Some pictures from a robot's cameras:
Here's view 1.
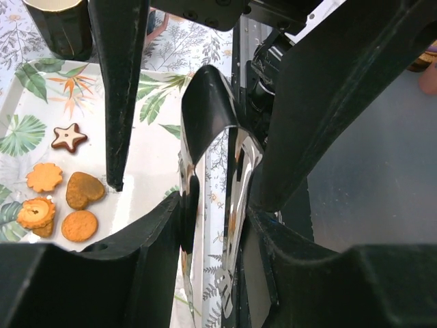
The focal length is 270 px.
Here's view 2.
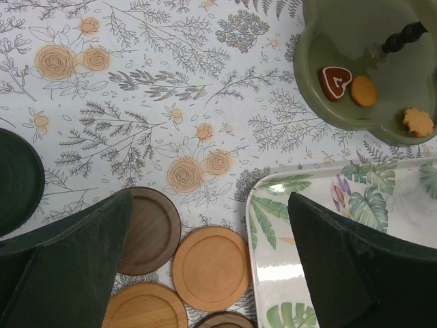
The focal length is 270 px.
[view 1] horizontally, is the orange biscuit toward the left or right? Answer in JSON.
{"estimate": "left"}
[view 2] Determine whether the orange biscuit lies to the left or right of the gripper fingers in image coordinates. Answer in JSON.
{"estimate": "right"}
